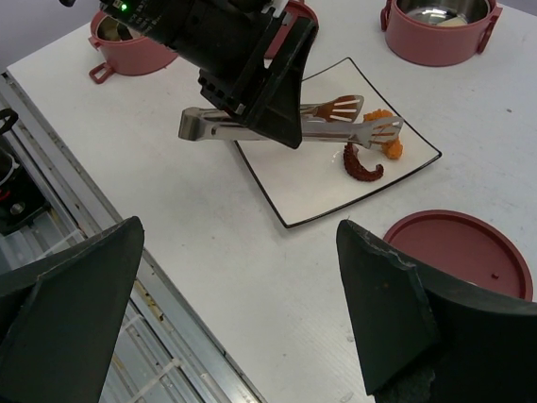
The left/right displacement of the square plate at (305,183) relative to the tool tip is 0.069 m right.
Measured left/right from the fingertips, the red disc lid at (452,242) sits 0.224 m right.
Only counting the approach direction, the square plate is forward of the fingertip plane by 0.216 m.
